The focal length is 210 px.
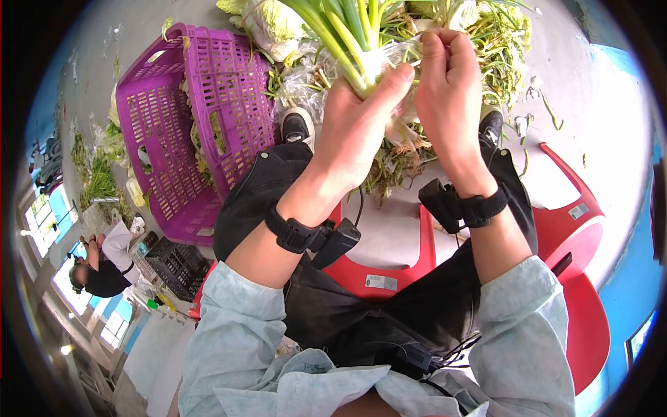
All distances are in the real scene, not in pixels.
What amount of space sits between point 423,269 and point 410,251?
41.8 centimetres

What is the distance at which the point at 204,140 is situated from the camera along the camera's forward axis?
1.198 feet

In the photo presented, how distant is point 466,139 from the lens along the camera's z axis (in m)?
0.164

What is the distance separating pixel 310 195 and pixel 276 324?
0.195m

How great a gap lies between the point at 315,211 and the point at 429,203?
13.4cm

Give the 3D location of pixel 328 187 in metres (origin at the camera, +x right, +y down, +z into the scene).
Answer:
(-0.013, -0.024, 0.201)

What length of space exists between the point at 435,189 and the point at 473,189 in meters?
0.056

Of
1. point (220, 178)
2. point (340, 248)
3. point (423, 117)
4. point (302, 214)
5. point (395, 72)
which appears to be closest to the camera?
point (395, 72)

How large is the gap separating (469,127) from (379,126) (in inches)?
3.32

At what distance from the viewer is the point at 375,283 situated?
472 mm

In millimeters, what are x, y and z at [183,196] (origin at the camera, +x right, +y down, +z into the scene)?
(-649, -66, 701)

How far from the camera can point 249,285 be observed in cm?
22.7

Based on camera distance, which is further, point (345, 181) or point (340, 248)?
point (340, 248)

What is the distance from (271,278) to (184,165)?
788mm

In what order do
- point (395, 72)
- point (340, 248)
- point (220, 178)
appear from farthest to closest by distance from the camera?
point (220, 178), point (340, 248), point (395, 72)

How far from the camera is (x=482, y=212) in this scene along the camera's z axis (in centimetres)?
18.2

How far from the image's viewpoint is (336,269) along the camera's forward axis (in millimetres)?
504

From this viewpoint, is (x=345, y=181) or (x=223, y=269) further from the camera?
(x=223, y=269)

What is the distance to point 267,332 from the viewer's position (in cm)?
24.1

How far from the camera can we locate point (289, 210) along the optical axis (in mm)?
212

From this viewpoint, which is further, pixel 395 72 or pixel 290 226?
pixel 290 226

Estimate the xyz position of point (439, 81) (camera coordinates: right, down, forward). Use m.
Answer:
(0.086, -0.115, 0.147)

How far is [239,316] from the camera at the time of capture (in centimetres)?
21.0
